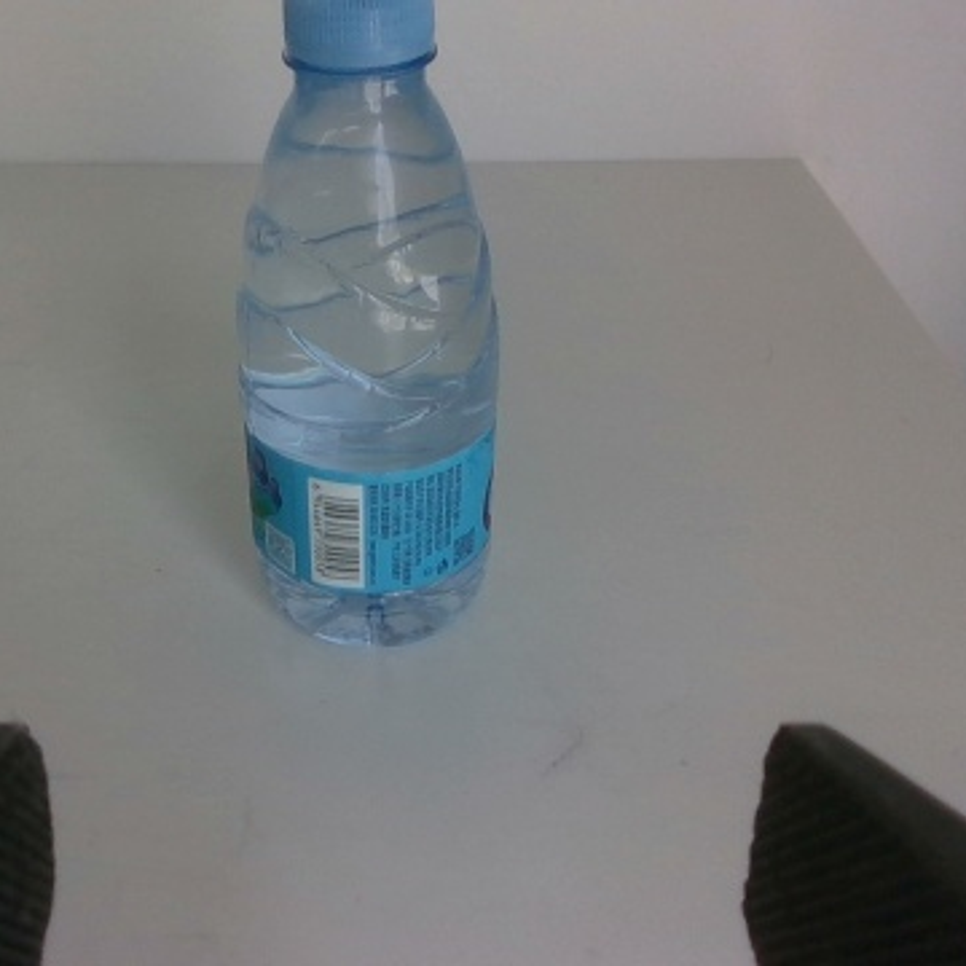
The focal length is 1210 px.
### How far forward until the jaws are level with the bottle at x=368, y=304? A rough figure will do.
Roughly 16 cm ahead of the tips.

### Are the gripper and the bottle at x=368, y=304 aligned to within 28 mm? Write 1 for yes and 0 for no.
1

